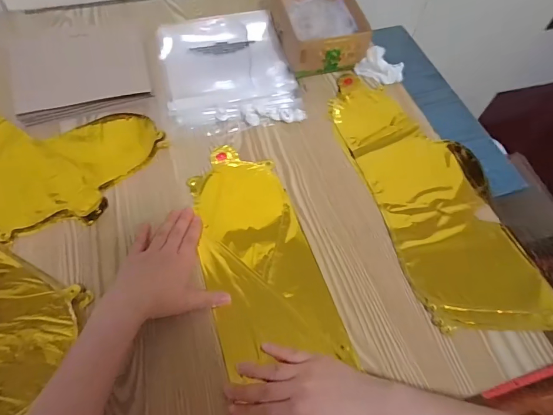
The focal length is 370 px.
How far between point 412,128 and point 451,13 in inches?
42.30

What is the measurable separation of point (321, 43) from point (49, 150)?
1.420ft

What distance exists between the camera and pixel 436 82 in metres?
0.666

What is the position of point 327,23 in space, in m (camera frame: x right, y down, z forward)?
(0.090, -0.322, 0.643)

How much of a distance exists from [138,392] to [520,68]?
1.687m

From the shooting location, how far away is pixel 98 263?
440 millimetres

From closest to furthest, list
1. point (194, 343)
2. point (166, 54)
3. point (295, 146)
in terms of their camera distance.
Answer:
point (194, 343), point (295, 146), point (166, 54)

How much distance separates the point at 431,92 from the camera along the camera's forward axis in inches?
26.37

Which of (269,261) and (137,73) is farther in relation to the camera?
(137,73)

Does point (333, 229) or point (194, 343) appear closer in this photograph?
point (194, 343)

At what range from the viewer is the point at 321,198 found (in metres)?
0.505

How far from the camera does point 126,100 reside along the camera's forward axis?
1.869ft

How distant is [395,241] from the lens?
18.66 inches

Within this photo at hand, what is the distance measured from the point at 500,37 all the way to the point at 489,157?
0.987m

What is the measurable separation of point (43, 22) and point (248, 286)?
633mm

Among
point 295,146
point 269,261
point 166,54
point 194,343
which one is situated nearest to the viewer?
point 194,343

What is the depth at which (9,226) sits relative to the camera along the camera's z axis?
45.3 centimetres

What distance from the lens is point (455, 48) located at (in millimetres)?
1404

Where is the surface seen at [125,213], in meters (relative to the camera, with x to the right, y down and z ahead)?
(-0.198, 0.008, 0.476)

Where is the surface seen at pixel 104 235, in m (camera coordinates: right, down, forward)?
(-0.217, 0.035, 0.459)

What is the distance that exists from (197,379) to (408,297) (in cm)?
25.9

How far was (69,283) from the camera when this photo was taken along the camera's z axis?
0.425m

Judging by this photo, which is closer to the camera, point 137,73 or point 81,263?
point 81,263
